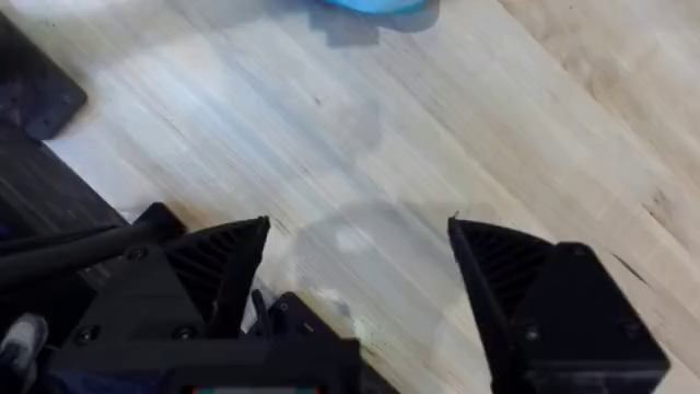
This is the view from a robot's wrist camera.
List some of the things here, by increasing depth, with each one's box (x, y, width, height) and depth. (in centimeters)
- black metal plate: [0, 13, 86, 127]; 42.2 cm
- black metal plate: [246, 292, 153, 102]; 43.1 cm

